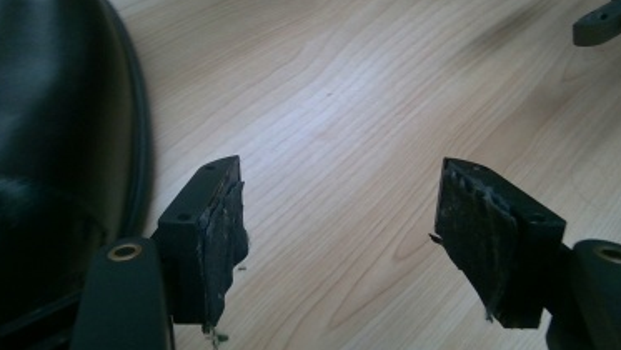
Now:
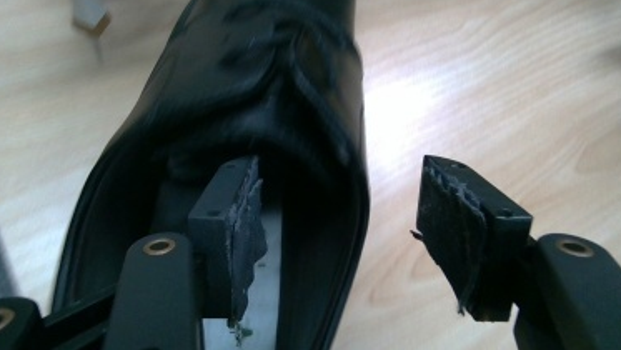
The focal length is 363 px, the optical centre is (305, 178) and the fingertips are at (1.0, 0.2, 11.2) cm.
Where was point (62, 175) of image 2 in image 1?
out of view
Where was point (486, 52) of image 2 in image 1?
[335, 73]
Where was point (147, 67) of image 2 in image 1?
out of view
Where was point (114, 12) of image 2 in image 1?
out of view
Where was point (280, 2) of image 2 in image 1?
out of view
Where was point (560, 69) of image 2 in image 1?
[425, 71]
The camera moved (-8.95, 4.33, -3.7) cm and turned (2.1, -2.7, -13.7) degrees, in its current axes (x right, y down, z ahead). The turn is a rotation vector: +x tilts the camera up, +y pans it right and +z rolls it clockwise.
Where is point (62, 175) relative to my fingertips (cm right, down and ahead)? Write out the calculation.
Same point in image 1: out of view, so can't triangulate
Depth ≈ 17.8 cm
Right of the camera = (x − centre x) × depth ÷ focal length = (62 − 305) × 17.8 ÷ 363 = -11.9 cm
Down from the camera = (y − centre y) × depth ÷ focal length = (175 − 178) × 17.8 ÷ 363 = -0.1 cm
From the fingertips = (right, down, depth) − fingertips = (-11.9, -0.1, 17.8) − (1.0, 0.2, 11.2) = (-12.9, -0.3, 6.6) cm
Would closing now pinch that exact spot? no
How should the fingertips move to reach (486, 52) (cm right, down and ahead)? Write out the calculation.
Same point in image 1: (335, 73)
Lens distortion: small
With the camera's turn undone = (335, 73) rotated by (-2.1, 2.7, 13.7) degrees = (374, 99)
Parallax in x = 374 − 486 = -112 px
Pixels from centre = 374 − 305 = 69 px
Depth = (focal length × move right − pixels from centre × move ahead) ÷ parallax = (363 × (-8.95) − 69 × (-3.7)) ÷ (-112) = (-3248.85 − (-255.3)) ÷ (-112) = -2993.55 ÷ (-112) = 26.7 cm
Right of the camera ≈ 13.5 cm
Down from the camera ≈ -9.4 cm
From the fingertips = (right, down, depth) − fingertips = (13.5, -9.4, 26.7) − (1.0, 0.2, 11.2) = (12.5, -9.6, 15.5) cm
Would closing now pinch that exact spot? no
